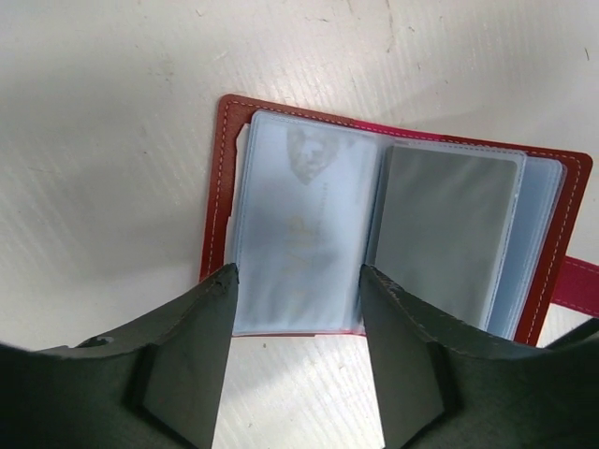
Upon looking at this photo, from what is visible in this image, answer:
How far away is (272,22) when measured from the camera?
0.469 ft

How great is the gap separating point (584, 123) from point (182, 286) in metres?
0.230

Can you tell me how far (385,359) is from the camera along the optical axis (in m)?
0.108

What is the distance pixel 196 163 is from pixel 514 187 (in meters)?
0.126

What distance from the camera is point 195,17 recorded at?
0.134m

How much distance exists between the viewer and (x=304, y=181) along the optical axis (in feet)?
0.509

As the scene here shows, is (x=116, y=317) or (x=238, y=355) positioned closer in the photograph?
(x=116, y=317)

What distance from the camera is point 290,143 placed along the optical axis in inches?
5.99

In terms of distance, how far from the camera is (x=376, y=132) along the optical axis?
6.57 inches

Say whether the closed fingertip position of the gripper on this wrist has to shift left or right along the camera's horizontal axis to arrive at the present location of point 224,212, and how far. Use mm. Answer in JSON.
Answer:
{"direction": "left", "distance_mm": 30}

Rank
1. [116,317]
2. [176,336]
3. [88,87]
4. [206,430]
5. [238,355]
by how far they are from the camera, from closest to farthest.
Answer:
[176,336], [206,430], [88,87], [116,317], [238,355]

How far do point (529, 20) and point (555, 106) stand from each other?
47mm

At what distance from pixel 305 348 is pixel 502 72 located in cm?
16.8

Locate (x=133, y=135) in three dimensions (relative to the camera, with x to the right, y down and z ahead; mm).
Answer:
(-63, -36, 137)

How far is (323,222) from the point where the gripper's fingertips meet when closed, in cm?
2.6

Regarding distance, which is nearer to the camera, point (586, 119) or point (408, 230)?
point (408, 230)

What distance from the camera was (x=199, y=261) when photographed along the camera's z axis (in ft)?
0.510

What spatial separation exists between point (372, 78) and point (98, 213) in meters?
0.126

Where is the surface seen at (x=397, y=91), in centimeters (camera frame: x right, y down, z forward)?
(4.3, -6.3, 16.5)

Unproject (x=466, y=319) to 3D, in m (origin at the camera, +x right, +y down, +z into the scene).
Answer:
(0.071, 0.038, 0.157)

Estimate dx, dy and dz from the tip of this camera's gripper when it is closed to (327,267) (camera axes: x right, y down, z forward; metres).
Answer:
(0.013, 0.000, 0.016)

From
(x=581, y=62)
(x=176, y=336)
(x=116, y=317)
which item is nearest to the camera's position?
(x=176, y=336)

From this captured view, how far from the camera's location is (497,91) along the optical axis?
0.595 feet

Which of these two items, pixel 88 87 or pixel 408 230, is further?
pixel 408 230

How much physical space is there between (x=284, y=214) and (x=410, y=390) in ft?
0.295

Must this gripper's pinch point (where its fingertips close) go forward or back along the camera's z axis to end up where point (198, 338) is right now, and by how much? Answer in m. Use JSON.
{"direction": "back", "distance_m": 0.053}

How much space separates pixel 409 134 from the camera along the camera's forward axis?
6.75 inches
